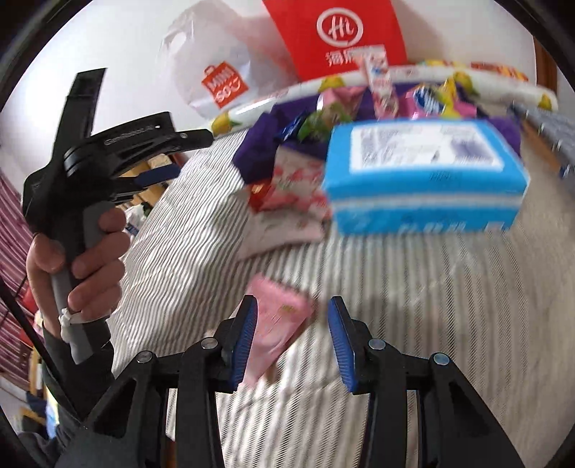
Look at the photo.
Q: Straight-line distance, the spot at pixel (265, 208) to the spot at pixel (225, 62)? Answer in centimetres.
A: 36.6 centimetres
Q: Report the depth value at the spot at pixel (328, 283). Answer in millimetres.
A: 162 millimetres
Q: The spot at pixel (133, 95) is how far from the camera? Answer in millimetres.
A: 497 millimetres
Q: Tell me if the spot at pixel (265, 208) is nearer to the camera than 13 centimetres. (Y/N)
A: N
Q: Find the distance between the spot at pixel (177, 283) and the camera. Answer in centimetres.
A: 22.4 centimetres
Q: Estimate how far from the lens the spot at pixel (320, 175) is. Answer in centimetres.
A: 20.7 centimetres
